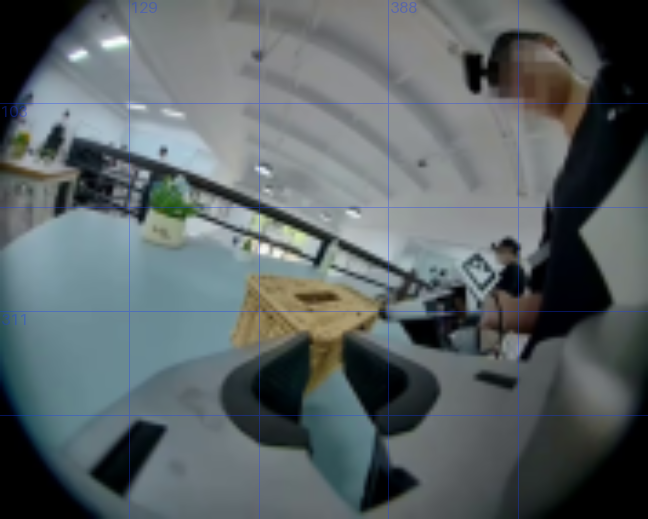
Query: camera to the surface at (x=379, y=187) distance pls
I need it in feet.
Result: approximately 16 feet
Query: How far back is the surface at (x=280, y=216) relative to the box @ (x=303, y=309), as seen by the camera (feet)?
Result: approximately 3 feet
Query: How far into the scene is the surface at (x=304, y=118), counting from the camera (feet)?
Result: approximately 10 feet
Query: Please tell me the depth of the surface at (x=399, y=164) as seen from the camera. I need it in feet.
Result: approximately 11 feet
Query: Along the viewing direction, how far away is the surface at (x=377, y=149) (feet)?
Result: approximately 11 feet
